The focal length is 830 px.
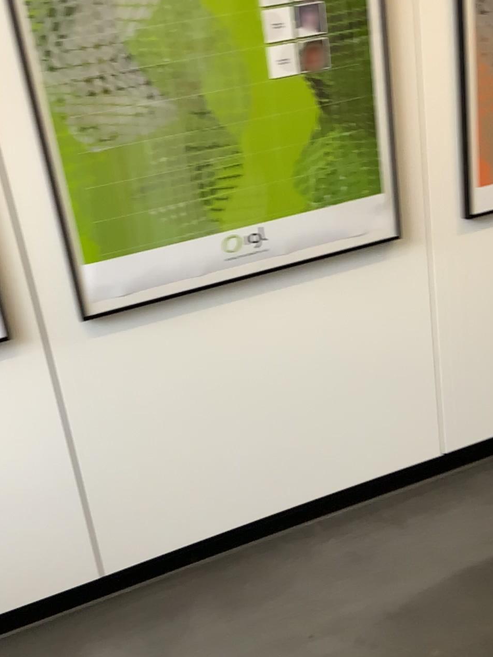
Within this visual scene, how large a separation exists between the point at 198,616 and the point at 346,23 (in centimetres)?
161

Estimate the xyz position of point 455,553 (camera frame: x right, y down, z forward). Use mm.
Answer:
(587, 631, 2361)

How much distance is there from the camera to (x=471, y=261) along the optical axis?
2503mm

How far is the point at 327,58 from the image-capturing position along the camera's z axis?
2094mm

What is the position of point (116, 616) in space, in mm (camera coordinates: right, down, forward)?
(-356, 787, 2324)

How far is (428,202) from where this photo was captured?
238cm

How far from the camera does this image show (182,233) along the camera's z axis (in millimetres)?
2110

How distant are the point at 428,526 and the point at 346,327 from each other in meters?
0.64

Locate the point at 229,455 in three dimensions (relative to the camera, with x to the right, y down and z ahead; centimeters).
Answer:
(-5, 37, 241)

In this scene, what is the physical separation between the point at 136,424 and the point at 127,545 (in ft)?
1.23

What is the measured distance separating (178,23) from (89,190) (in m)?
0.45

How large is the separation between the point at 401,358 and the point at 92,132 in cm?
115

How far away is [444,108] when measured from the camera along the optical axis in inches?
90.3

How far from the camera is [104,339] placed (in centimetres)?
216

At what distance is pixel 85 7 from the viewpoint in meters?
1.84

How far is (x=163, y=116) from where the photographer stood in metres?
1.99

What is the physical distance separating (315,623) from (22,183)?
4.40 ft

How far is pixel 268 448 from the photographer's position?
2455mm
